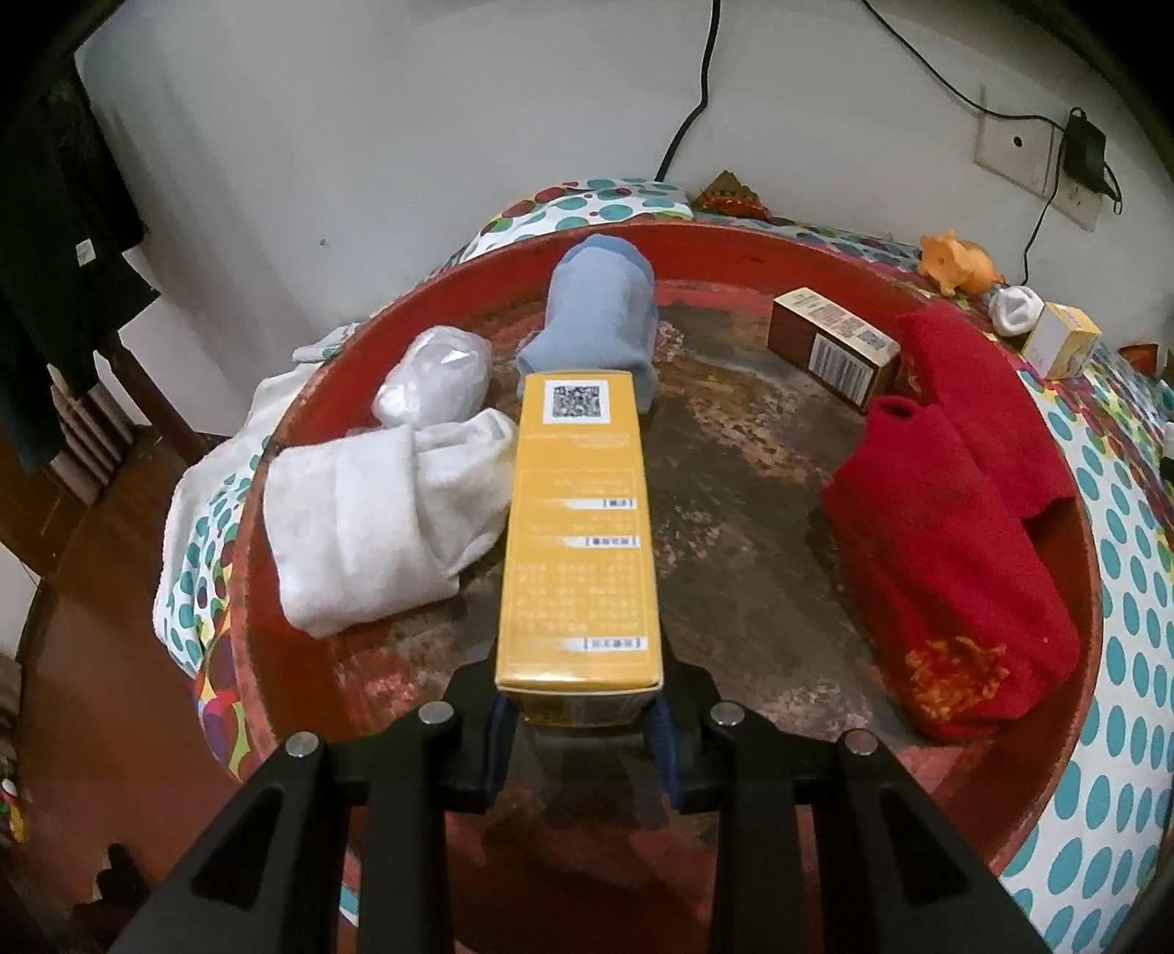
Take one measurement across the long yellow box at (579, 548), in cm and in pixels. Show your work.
True span ~ 2.9 cm
Edges: (506, 548), (651, 548)
Span in pixels = 651 - 506 = 145 px
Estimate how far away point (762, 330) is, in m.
0.213
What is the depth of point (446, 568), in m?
0.134
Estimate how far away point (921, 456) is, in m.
0.096
